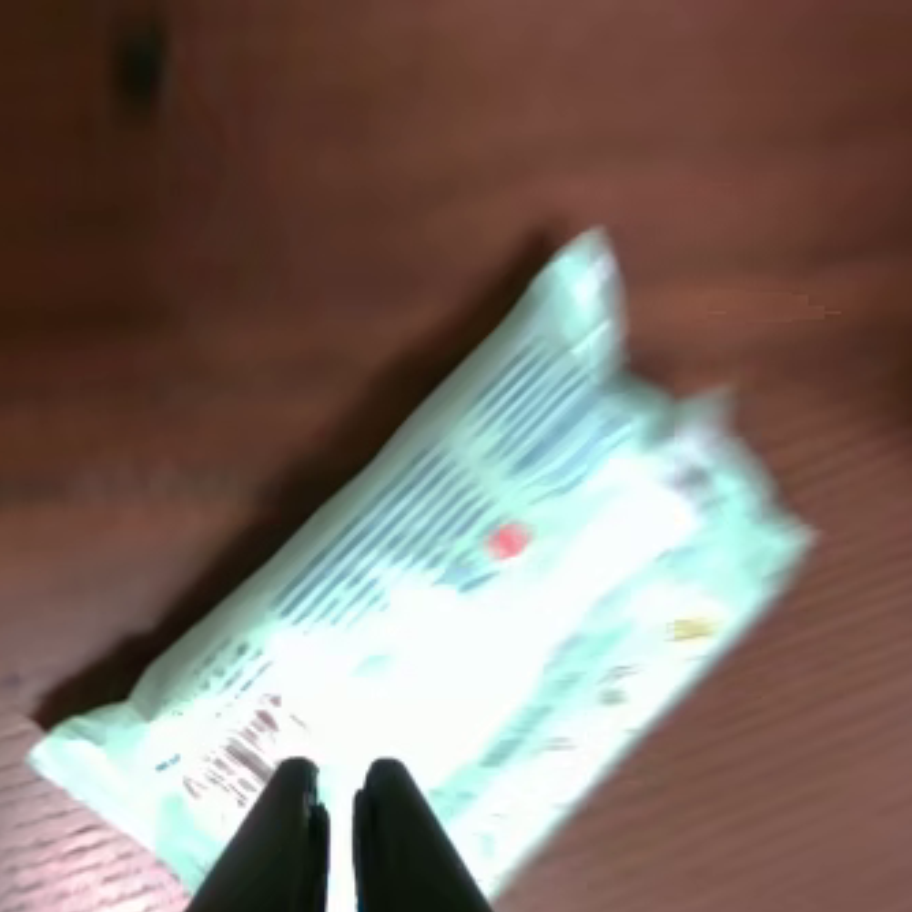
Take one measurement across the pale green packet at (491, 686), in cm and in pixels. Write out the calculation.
True span ~ 7.3 cm
Edge pixels: (324, 508), (588, 789)
Apparent span = sqrt((588 - 324)**2 + (789 - 508)**2) = 386 px
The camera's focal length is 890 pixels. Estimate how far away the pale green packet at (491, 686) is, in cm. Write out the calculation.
Depth = focal length * true span / apparent span = 890 * 7.3 / 386 = 16.8 cm
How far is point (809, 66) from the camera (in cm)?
18.6
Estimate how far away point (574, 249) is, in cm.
16.9
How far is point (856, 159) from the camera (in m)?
0.191
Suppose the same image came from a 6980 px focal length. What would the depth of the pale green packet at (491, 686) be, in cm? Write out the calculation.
Depth = focal length * true span / apparent span = 6980 * 7.3 / 386 = 132.0 cm
